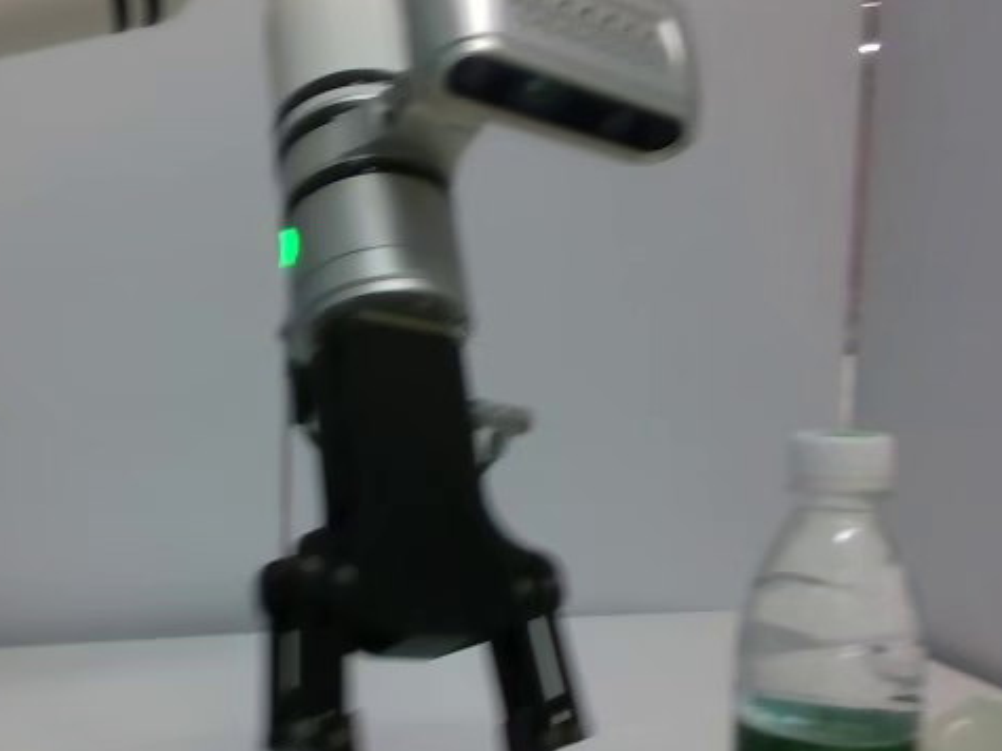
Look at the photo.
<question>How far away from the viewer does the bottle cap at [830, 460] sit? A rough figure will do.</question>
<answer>16 inches</answer>
